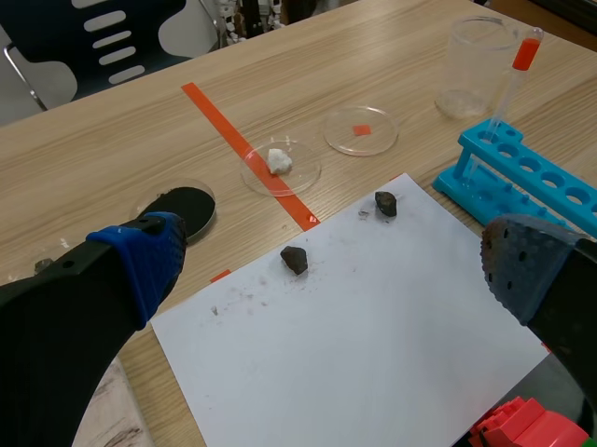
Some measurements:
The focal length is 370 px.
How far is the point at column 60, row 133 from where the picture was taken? 47.9 cm
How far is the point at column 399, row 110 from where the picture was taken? 48.2 cm
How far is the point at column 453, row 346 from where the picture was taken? 29.3 cm
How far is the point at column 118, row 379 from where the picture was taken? 27.2 cm
